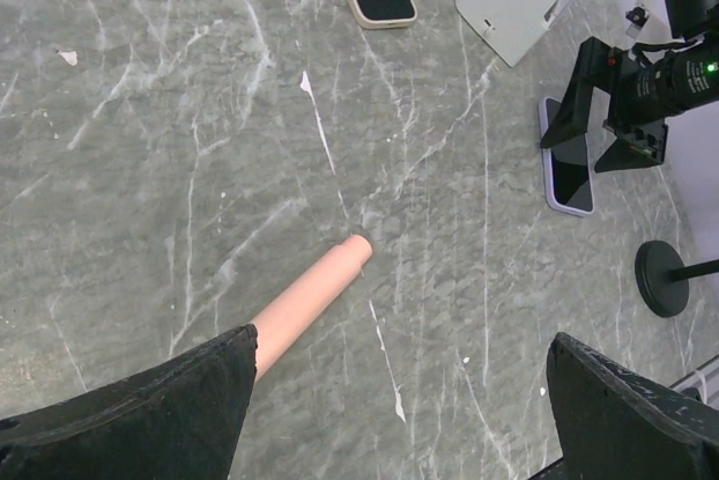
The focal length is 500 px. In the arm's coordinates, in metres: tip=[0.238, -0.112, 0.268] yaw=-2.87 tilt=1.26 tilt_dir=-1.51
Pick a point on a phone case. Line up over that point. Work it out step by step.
Phone case: pixel (369, 23)
Spot straight below the gripper: (214, 395)
Error right in the image ≈ 0.094 m
Error up in the image ≈ 0.368 m
Image right, in the arm's axes = (cos(yaw), sin(yaw)) = (cos(-2.87), sin(-2.87)) = (-0.963, -0.268)
Image up, in the arm's axes = (-sin(yaw), cos(yaw)) = (0.268, -0.963)
Move = error right · image right + error up · image up = 0.094 · (-0.963, -0.268) + 0.368 · (0.268, -0.963) = (0.008, -0.380) m
Goal = tip + move = (0.238, -0.112) + (0.008, -0.380) = (0.246, -0.492) m
Distance to move = √(0.008² + (-0.380)²) = 0.380 m
Lined up already (within 0.02 m)? 0.380 ≥ 0.02, so no
